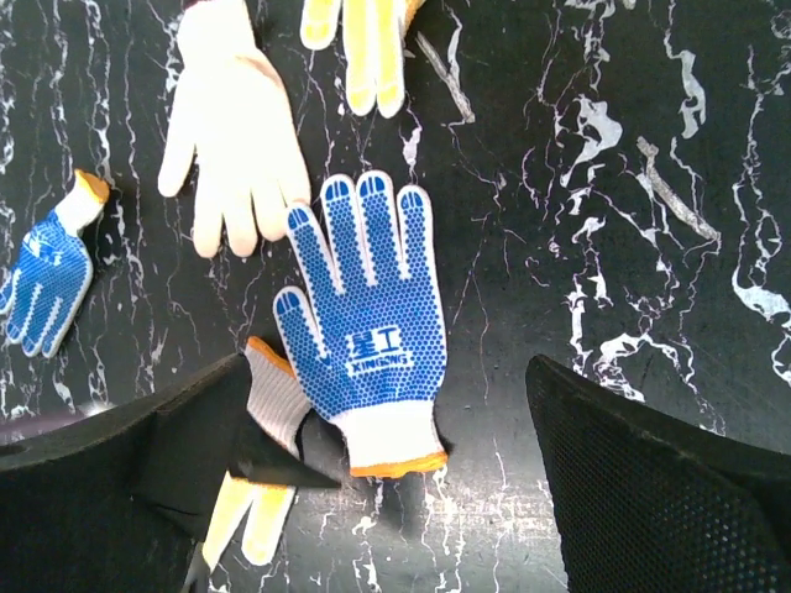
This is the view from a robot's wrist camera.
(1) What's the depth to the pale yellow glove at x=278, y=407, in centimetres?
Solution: approximately 38.9 centimetres
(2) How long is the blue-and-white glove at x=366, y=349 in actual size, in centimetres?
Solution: approximately 22.6 centimetres
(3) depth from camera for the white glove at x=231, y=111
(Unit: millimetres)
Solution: approximately 403 millimetres
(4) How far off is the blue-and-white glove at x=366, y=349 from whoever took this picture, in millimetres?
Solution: approximately 362 millimetres
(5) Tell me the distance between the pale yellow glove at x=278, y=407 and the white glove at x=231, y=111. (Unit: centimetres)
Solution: approximately 24.8 centimetres
